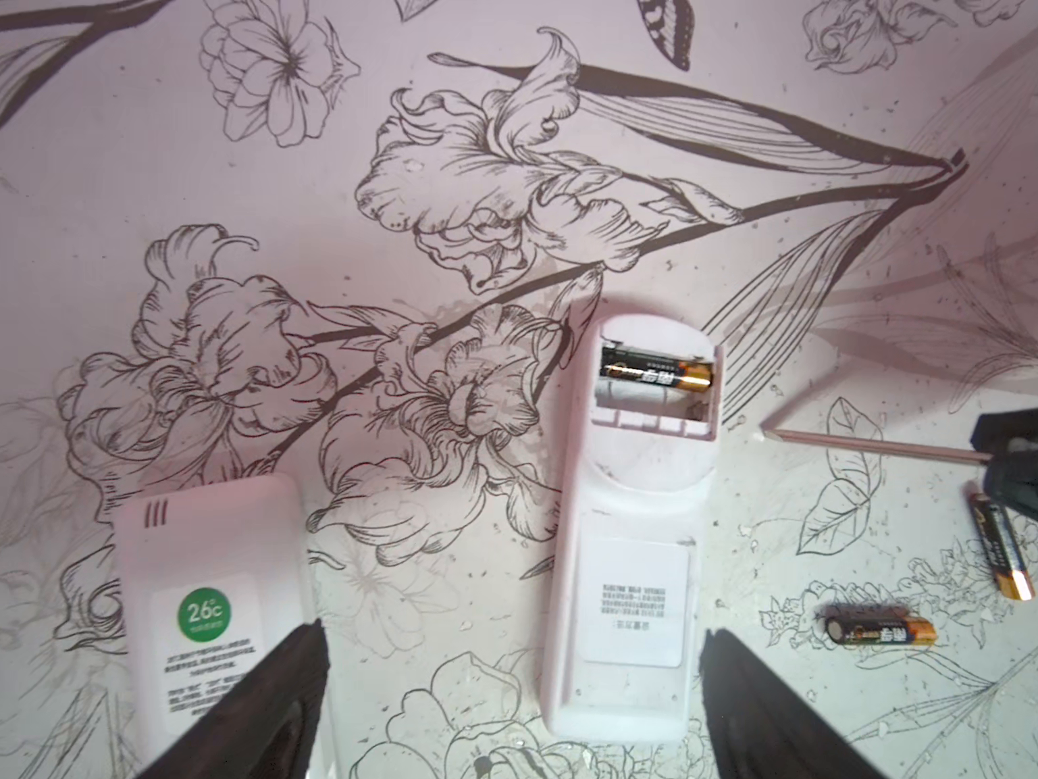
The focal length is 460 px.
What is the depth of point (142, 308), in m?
0.163
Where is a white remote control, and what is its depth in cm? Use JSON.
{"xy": [632, 534], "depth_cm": 16.9}
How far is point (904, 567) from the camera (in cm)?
20.0
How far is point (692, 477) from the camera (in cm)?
17.2
